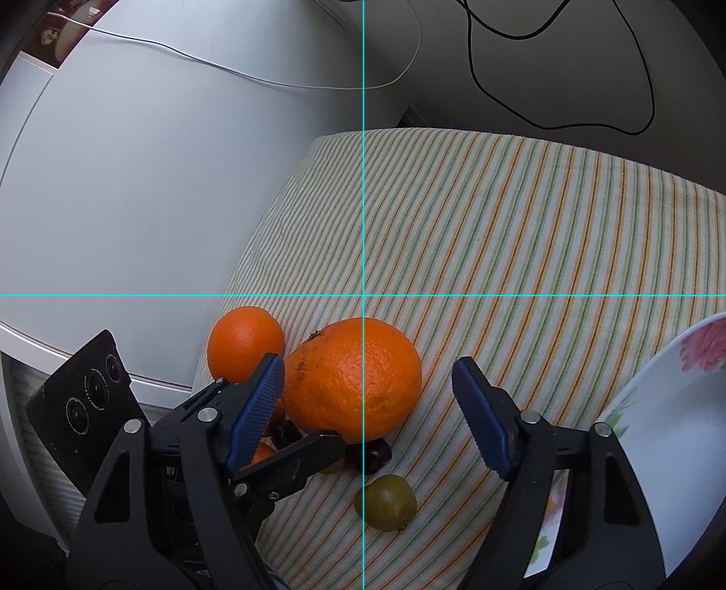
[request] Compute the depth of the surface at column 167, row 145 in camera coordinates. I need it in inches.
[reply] 9.0 in
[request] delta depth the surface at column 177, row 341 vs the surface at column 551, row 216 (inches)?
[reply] 7.6 in
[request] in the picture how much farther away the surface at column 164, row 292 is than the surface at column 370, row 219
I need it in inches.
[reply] 3.2 in
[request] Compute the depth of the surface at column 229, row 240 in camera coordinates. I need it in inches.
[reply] 12.8 in
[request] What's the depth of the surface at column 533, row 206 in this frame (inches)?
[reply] 5.1 in
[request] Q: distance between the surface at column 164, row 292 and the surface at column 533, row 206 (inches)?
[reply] 15.0 in
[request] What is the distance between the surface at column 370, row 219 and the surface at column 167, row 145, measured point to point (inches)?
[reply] 10.1 in
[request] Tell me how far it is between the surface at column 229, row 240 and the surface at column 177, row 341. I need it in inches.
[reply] 6.1 in
